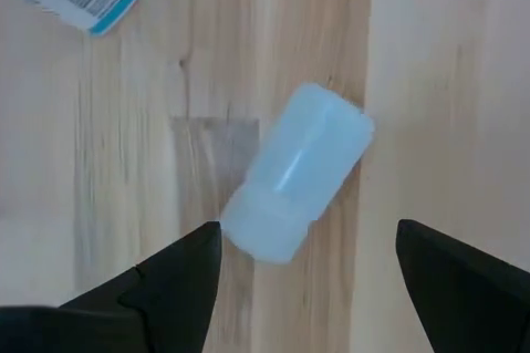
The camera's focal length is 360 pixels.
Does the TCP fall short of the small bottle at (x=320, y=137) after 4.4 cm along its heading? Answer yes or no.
no
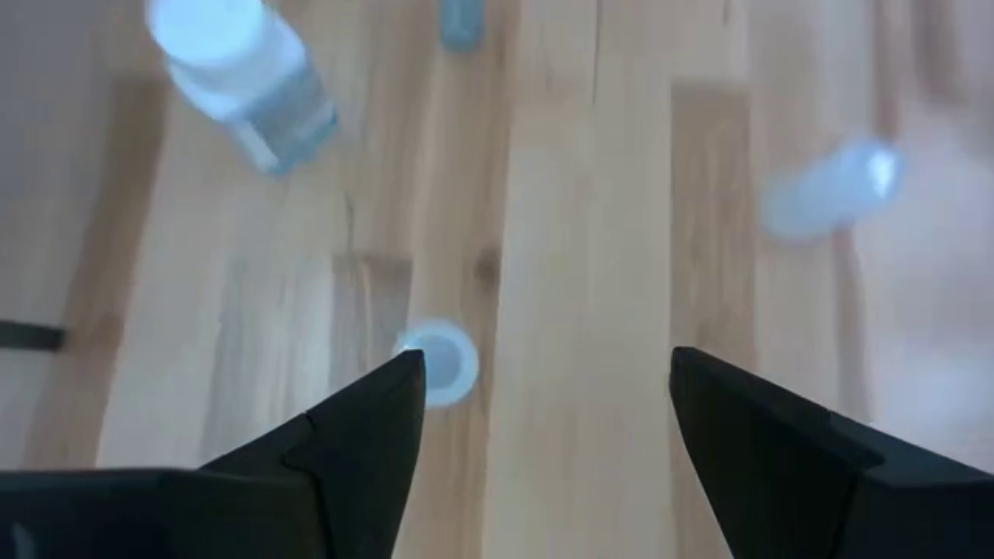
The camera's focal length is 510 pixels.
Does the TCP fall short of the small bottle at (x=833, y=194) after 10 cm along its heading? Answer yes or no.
yes
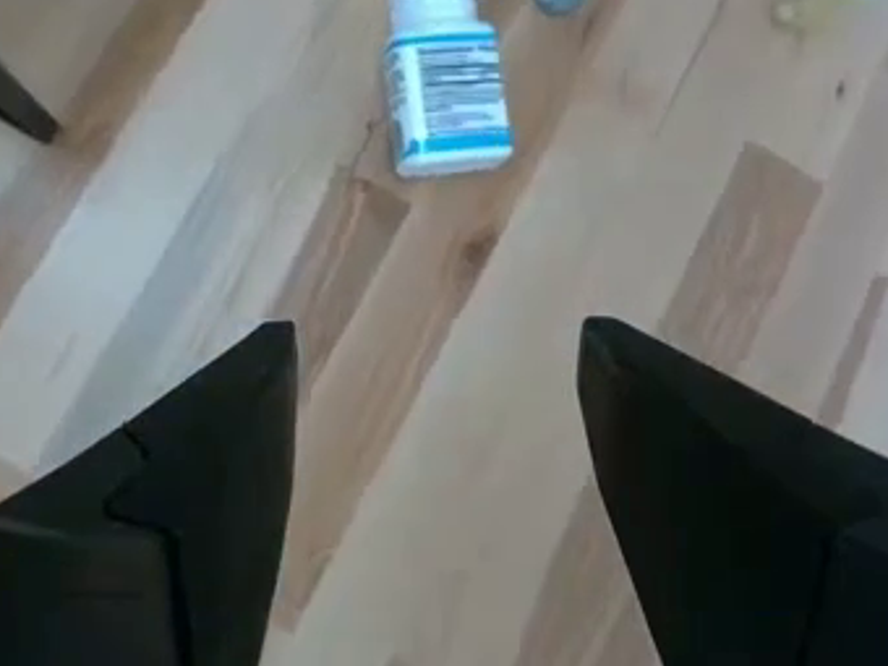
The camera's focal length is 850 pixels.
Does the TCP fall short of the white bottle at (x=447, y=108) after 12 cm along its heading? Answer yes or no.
yes
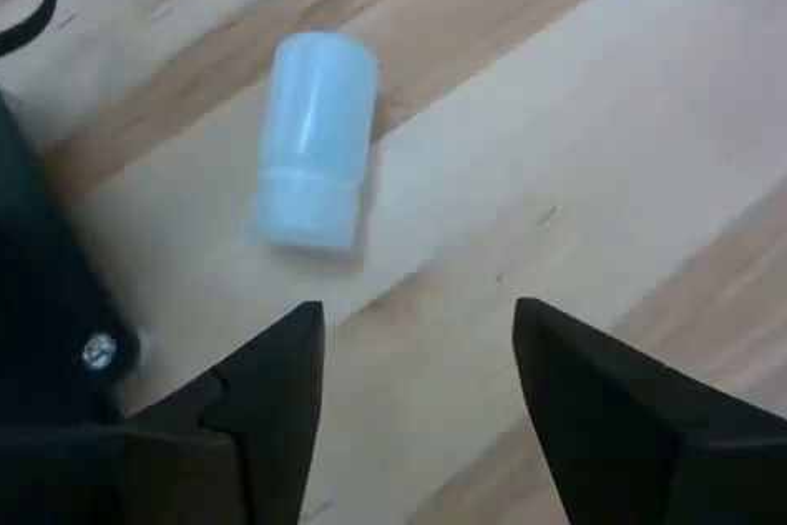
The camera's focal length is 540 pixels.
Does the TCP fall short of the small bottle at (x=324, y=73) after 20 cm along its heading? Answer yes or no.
no
